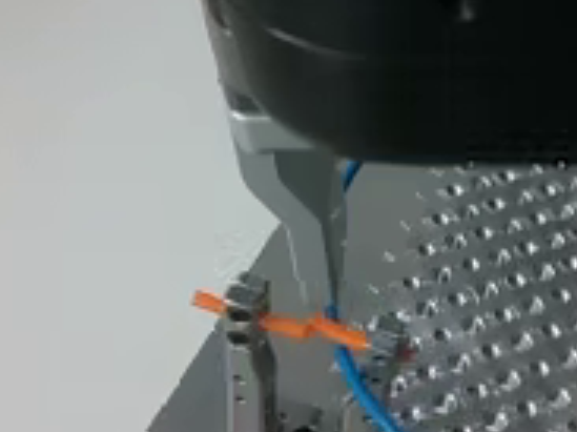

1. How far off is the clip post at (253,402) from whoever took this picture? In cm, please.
19.2
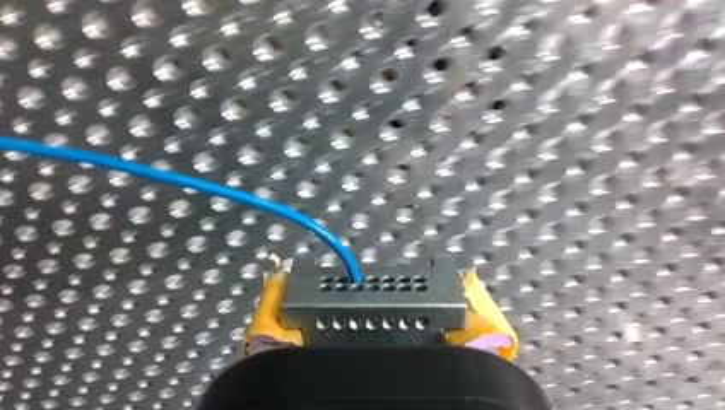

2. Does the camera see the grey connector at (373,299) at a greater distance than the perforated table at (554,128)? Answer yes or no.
No.
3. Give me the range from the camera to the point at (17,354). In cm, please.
29.6
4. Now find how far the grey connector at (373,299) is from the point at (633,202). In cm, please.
15.0
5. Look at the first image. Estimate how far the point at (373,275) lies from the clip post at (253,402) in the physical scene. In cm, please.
20.3
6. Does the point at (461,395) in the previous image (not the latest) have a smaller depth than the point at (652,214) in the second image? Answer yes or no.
No.
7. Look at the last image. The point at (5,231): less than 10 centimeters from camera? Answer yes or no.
No.
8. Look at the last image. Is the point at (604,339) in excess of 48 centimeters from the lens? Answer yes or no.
No.
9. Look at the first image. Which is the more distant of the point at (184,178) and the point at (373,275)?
point at (184,178)
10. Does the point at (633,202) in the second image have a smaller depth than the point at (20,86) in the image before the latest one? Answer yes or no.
Yes.
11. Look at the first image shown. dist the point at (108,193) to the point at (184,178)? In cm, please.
3.4
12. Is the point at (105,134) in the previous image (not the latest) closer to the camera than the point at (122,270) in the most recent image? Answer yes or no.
No.
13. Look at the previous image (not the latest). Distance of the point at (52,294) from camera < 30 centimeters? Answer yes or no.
No.
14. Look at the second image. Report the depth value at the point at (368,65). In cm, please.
19.0
